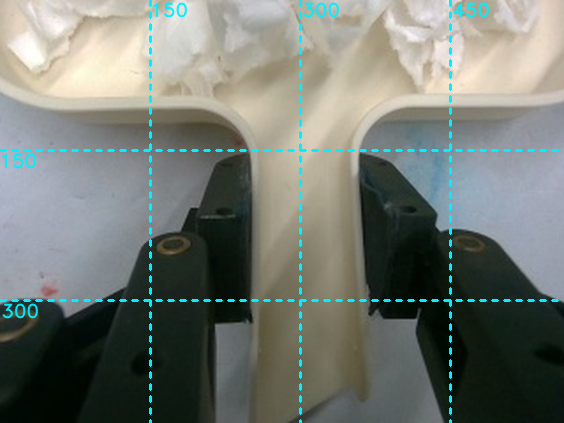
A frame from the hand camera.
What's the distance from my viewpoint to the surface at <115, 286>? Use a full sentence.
The image puts the surface at <115, 286> at a depth of 10.9 cm.
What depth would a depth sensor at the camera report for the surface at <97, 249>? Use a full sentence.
The surface at <97, 249> lies at roughly 11.0 cm from the camera.
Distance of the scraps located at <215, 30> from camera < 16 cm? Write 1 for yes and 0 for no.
1
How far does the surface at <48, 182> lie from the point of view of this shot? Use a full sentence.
The distance between the lens and the surface at <48, 182> is 11.1 cm.
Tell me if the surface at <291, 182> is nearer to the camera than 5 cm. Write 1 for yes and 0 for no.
0
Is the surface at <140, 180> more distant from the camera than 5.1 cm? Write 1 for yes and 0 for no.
1
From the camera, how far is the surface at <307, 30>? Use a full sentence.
From the viewpoint of this photo, the surface at <307, 30> is 9.3 cm away.
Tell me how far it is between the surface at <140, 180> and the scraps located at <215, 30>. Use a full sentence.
The actual distance between the surface at <140, 180> and the scraps located at <215, 30> is close to 4.7 cm.
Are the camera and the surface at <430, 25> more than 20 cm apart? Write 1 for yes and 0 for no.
0
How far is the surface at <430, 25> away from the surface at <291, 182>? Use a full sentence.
In the real scene, the surface at <430, 25> and the surface at <291, 182> are separated by 5.3 cm, point to point.
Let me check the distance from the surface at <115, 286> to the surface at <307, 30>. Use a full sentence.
The surface at <307, 30> lies at a distance from the surface at <115, 286> of about 8.7 cm.
